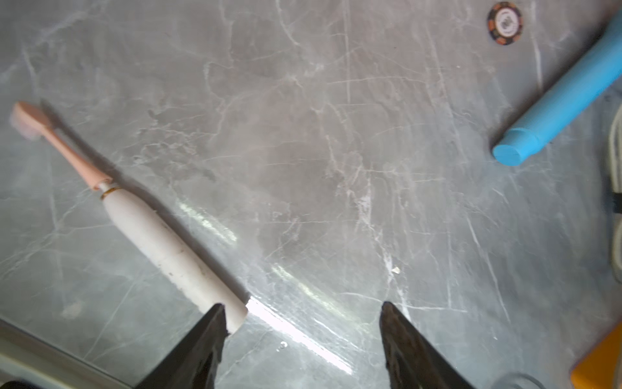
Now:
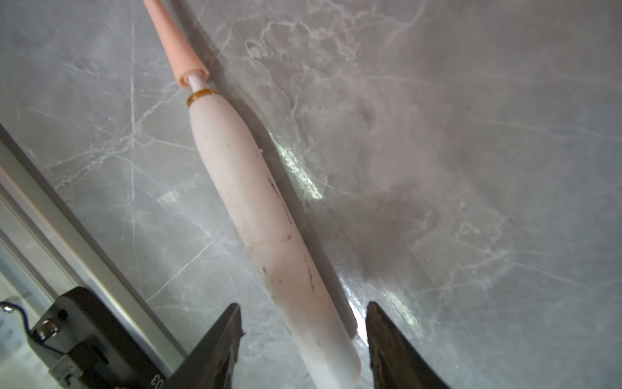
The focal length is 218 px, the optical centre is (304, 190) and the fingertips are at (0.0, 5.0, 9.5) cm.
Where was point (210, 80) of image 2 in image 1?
[113, 182]
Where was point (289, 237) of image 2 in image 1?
[182, 250]
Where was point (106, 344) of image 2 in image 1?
out of view
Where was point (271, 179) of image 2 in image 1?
[165, 224]
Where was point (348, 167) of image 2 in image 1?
[209, 205]
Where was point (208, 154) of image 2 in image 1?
[120, 222]
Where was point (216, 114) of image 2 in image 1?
[121, 200]
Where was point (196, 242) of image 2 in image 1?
[122, 288]
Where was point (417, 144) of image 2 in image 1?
[239, 183]
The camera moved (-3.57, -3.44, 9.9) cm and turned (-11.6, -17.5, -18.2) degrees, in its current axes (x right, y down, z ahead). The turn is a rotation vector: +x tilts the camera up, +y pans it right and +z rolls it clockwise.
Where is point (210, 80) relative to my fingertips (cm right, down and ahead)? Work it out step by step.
In image 1: (113, 182)
Lens distortion: small, but non-square pixels can throw off triangulation
Estimated depth ≈ 10.4 cm
Right of the camera ≈ -4.5 cm
Down from the camera ≈ -4.9 cm
From the fingertips = (right, down, depth) - fingertips = (-4.5, -4.9, 10.4) - (0.0, 5.0, 9.5) = (-4.5, -9.9, 0.9) cm
Between the fingers? no
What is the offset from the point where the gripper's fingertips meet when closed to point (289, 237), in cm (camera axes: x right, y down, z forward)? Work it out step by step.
In image 1: (182, 250)
Lens distortion: small
Without the rotation = (182, 250) rotated by (11.6, 17.5, 18.2) degrees = (255, 175)
Shift in y = 175 - 237 = -62 px
Pixels from centre = 175 - 190 = -15 px
Depth = (focal length · move down - pixels from centre · move ahead) / shift = (218 · (-3.44) - (-15) · 9.9) / (-62) = (-749.92 - (-148.5)) / (-62) = -601.42 / (-62) = 9.7 cm
Right of the camera = (x - centre x) · depth / focal length = (289 - 304) · 9.7 / 218 = -0.7 cm
Down from the camera = (y - centre y) · depth / focal length = (237 - 190) · 9.7 / 218 = 2.1 cm
From the fingertips = (right, down, depth) - fingertips = (-0.7, 2.1, 9.7) - (0.0, 5.0, 9.5) = (-0.7, -2.9, 0.2) cm
Between the fingers? no
